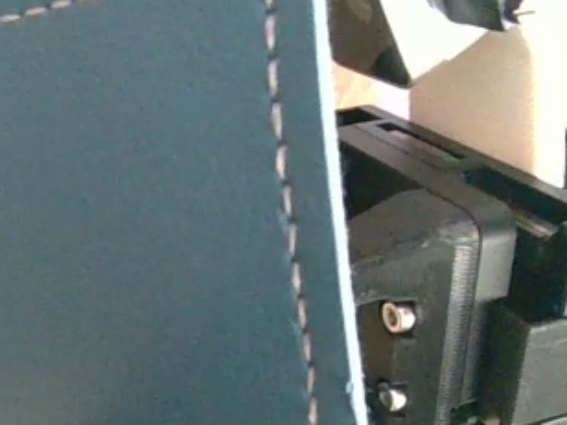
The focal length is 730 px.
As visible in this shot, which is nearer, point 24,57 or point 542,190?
point 24,57

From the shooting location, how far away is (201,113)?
0.063m

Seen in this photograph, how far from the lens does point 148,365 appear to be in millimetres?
74

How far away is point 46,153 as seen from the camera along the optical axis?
0.072 meters

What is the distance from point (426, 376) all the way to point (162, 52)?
0.369 ft

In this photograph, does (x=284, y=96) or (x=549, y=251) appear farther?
(x=549, y=251)

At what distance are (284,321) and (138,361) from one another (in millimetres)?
19

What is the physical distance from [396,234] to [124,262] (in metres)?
0.086

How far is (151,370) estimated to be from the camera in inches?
2.91

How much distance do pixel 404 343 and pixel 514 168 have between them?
0.050m

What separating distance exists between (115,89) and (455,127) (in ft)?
0.444

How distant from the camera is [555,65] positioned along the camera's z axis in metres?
0.165

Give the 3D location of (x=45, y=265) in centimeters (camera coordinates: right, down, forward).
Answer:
(-2.6, 0.6, 7.6)

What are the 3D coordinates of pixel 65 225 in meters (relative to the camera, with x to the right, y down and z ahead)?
(-0.023, 0.001, 0.073)

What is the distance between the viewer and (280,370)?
0.218 ft

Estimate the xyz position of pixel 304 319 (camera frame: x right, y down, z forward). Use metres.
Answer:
(0.002, 0.009, 0.064)

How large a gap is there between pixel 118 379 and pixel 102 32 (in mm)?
36

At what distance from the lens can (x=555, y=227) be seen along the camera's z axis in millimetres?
155

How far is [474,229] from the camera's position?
146 millimetres

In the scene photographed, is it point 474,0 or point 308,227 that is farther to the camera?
point 474,0

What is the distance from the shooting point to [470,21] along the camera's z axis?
0.513 ft
